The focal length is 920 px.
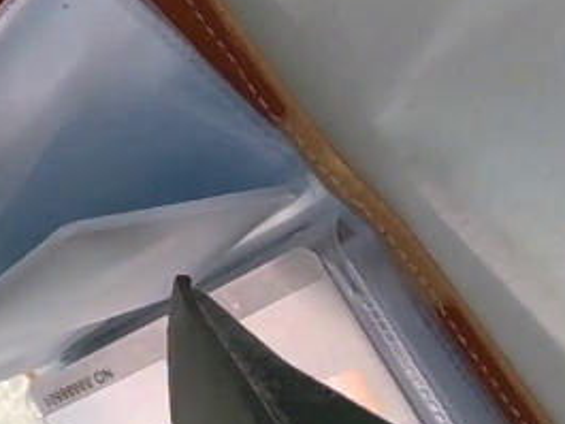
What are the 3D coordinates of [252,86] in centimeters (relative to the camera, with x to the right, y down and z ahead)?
(-0.6, -2.1, 15.9)

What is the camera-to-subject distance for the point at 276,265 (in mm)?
168

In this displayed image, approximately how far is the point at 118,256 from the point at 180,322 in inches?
0.88

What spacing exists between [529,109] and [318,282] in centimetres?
4.6

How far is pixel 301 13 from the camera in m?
0.156

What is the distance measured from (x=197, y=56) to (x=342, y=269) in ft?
0.151

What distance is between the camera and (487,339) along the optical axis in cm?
17.0

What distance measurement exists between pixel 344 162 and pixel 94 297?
0.050 meters

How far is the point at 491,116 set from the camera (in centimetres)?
15.3

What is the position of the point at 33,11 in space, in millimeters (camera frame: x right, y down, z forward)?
(-41, -33, 148)

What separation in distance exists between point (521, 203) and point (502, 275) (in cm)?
1.4

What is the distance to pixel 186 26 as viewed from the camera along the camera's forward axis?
159 millimetres

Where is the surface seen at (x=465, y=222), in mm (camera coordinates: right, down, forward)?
(29, 2, 163)

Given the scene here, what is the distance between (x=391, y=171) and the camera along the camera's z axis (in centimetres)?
16.3

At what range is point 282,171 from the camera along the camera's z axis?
0.519 ft

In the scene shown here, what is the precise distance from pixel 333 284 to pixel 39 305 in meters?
0.053

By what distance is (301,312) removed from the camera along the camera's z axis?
0.175 metres

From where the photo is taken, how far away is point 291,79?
16.2cm
